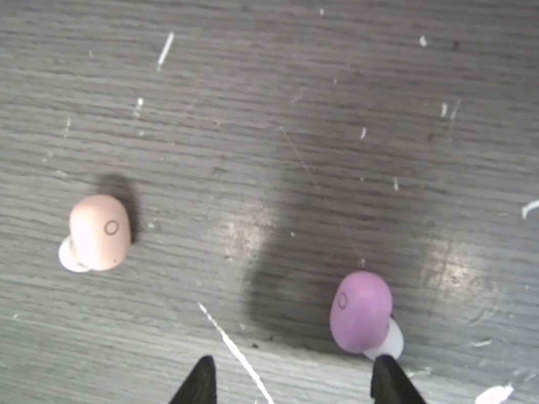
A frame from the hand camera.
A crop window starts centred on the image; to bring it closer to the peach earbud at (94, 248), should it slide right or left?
Left
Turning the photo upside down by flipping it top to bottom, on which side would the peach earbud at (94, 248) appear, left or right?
Left
